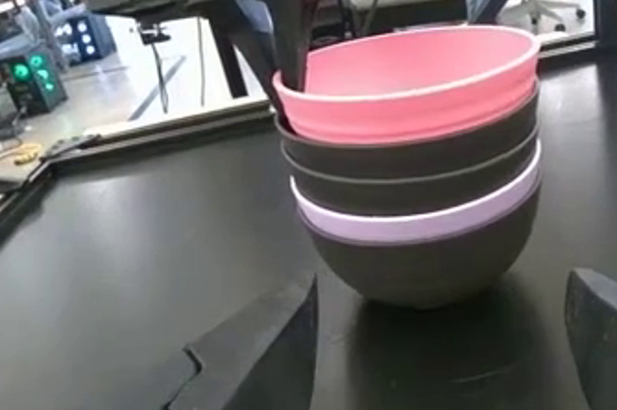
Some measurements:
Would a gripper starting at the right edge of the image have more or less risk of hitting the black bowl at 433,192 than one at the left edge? more
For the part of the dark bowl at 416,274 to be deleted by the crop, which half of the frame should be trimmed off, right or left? right
